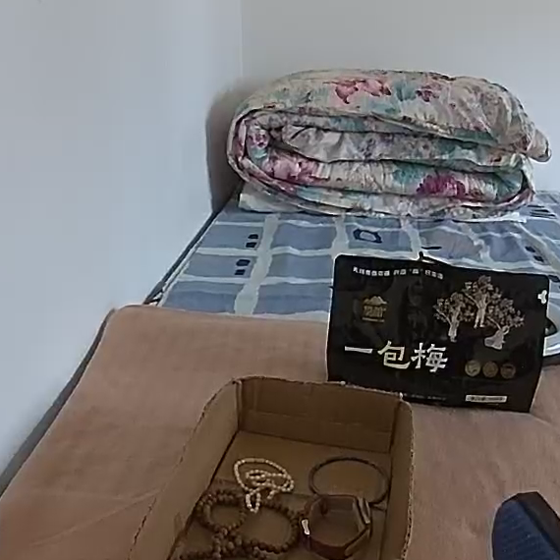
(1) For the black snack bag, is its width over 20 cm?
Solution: no
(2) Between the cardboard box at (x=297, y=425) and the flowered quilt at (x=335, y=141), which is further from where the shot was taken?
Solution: the flowered quilt
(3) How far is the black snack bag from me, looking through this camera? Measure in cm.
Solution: ~61.0 cm
